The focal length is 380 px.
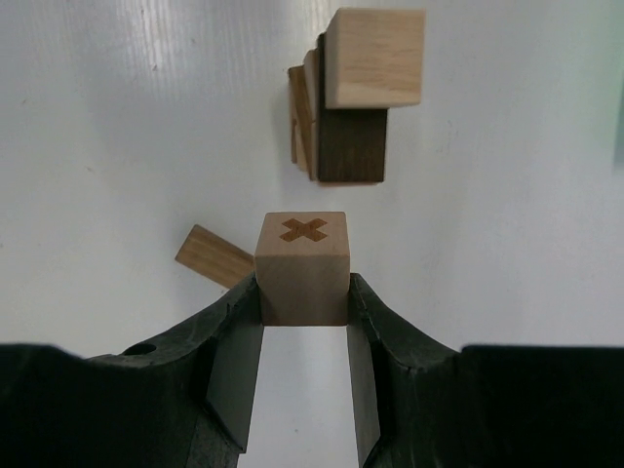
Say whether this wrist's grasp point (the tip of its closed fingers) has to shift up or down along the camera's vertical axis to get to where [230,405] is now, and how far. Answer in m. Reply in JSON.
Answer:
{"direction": "down", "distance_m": 0.023}

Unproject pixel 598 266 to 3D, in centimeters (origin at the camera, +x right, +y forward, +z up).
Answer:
(26.2, 35.7, -3.3)

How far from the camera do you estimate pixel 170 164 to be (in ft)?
0.94

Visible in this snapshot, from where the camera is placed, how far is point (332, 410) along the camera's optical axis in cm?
37.2

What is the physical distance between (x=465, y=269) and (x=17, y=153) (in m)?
0.37

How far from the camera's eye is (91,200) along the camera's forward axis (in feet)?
0.94

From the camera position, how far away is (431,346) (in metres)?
0.08

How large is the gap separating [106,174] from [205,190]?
2.85 inches

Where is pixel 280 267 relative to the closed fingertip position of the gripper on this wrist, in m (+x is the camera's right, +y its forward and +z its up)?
(-0.008, -0.023, 0.007)

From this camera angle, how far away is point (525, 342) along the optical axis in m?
0.37

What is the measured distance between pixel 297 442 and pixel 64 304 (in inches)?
9.78

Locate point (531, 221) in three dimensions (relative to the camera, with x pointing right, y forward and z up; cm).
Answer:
(18.6, 33.5, 0.9)

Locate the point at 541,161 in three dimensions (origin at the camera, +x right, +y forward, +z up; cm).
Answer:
(18.6, 31.9, 5.9)

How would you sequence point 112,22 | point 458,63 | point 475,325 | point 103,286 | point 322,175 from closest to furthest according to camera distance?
1. point 322,175
2. point 112,22
3. point 458,63
4. point 103,286
5. point 475,325

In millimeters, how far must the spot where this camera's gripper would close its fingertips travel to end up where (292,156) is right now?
160

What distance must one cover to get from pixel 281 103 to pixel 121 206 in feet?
0.47

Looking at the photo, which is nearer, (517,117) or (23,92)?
(23,92)

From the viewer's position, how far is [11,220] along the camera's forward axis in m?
0.29

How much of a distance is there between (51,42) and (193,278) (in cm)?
19.2

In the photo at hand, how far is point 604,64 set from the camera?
30.1 cm

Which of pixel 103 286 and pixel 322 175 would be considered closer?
pixel 322 175

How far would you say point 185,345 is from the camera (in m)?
0.08

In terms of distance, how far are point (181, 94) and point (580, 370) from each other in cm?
29.1

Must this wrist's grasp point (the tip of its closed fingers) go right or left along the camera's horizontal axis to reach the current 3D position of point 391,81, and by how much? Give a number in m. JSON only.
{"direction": "right", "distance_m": 0.030}

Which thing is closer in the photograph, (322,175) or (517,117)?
(322,175)

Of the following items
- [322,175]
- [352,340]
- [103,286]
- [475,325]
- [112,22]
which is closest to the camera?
[352,340]

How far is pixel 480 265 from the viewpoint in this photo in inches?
13.48
